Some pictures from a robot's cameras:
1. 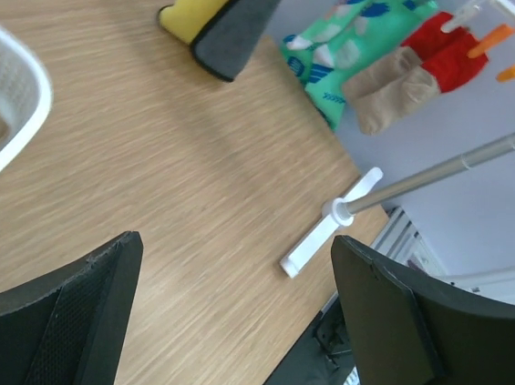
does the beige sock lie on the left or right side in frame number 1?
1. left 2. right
2
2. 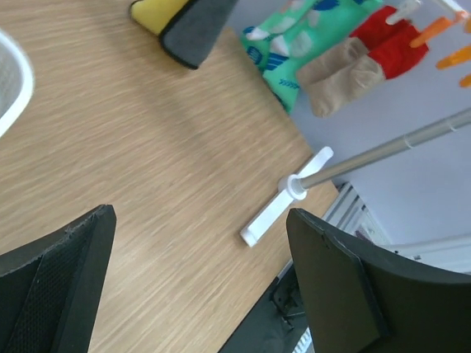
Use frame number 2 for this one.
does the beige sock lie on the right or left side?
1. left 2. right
2
